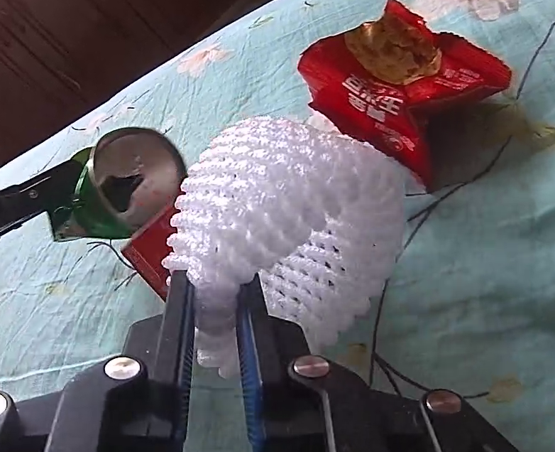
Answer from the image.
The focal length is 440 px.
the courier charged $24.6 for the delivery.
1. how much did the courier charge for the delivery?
$24.6
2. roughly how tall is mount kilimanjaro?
about 5,895 metres
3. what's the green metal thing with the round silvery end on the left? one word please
can
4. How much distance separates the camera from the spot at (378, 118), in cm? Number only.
17.1
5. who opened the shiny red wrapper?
can't tell from the photo
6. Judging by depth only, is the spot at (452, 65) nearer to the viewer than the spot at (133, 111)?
yes
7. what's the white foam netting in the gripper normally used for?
it's normally used to cushion fruit so it doesn't get bruised.
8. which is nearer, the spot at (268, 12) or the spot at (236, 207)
spot at (236, 207)
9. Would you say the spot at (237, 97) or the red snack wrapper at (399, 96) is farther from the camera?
spot at (237, 97)
